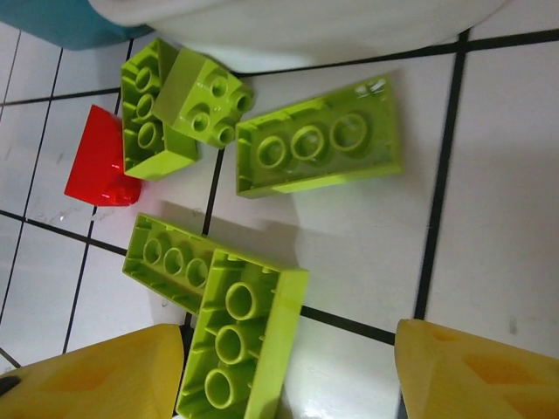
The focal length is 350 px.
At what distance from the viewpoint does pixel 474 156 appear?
0.108 metres

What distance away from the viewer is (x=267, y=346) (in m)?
0.112

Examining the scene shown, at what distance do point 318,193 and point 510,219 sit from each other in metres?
0.064

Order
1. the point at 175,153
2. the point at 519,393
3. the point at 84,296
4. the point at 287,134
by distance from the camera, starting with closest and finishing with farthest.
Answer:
the point at 519,393 < the point at 287,134 < the point at 175,153 < the point at 84,296

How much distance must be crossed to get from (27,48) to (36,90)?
0.193ft

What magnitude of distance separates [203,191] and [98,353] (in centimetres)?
10.5

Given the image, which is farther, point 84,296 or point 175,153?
point 84,296

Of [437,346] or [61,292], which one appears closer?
[437,346]

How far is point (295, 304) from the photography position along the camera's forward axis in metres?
0.123

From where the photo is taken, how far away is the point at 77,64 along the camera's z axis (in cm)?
26.3

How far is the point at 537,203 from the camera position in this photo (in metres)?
0.097

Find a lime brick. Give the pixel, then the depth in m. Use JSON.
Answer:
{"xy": [241, 337], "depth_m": 0.118}

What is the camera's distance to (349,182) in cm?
12.9

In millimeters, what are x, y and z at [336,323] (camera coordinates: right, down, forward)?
(21, 40, 124)

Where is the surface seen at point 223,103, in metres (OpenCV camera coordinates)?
(-0.024, -0.047, 0.147)

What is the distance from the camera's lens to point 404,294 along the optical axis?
0.370 feet

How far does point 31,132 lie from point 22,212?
6.9 centimetres

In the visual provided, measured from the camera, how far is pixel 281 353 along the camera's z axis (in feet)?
0.399
